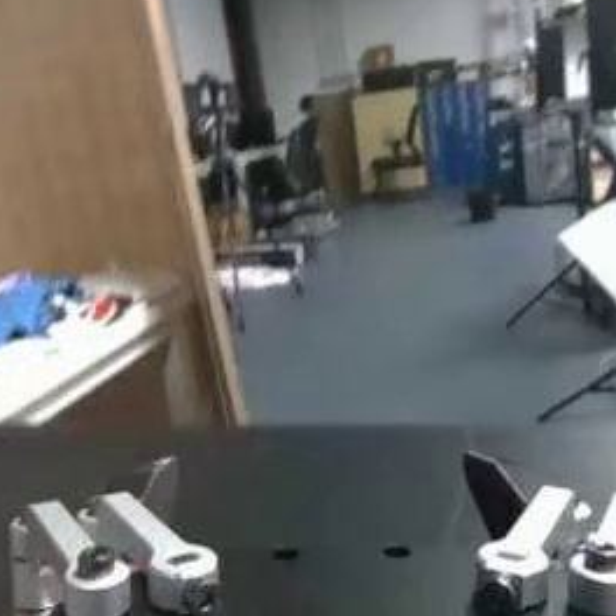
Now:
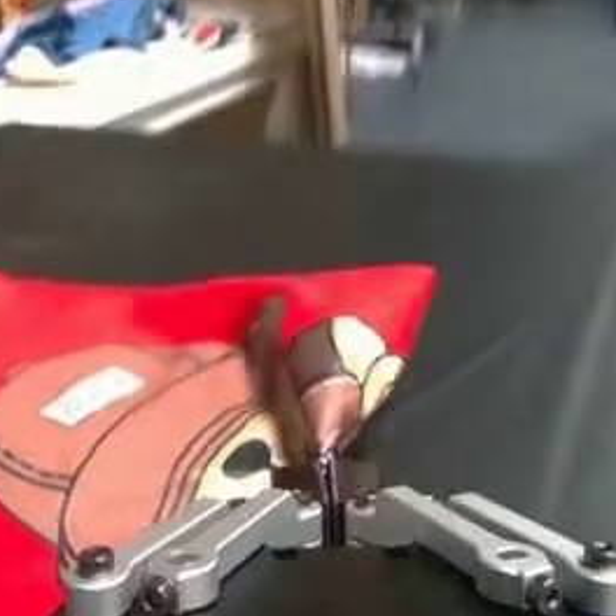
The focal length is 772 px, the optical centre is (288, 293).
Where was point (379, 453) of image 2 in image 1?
out of view
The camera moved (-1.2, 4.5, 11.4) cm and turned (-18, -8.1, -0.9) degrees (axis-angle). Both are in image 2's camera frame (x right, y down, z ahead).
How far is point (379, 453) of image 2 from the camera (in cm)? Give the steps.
Same point in image 1: out of view, so can't triangulate
Depth by eye ≈ 25.1 cm
